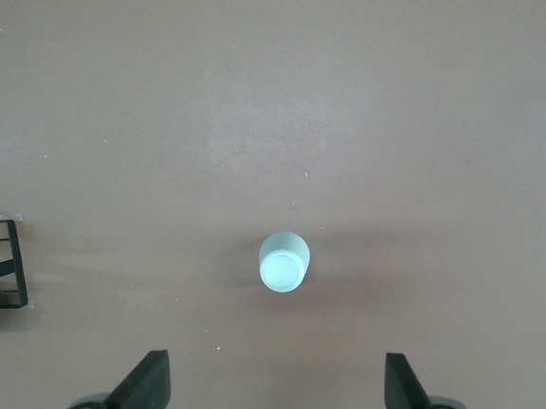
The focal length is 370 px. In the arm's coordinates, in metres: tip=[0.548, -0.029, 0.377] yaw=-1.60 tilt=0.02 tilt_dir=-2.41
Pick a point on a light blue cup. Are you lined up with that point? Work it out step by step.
Light blue cup: pixel (285, 251)
Spot straight below the gripper: (292, 239)
Offset right in the picture ~ -0.009 m
Offset up in the picture ~ -0.006 m
Picture right, in the arm's axes = (cos(yaw), sin(yaw)) = (cos(-1.60), sin(-1.60)) = (-0.029, -1.000)
Picture up, in the arm's axes = (-sin(yaw), cos(yaw)) = (1.000, -0.029)
Move = offset right * picture right + offset up * picture up = -0.009 * (-0.029, -1.000) + (-0.006) * (1.000, -0.029) = (-0.006, 0.009) m
Target = tip + move = (0.548, -0.029) + (-0.006, 0.009) = (0.542, -0.020) m
Distance to move = sqrt((-0.006)**2 + 0.009**2) = 0.011 m
Lined up (within 0.02 m)? 0.011 < 0.02, so yes
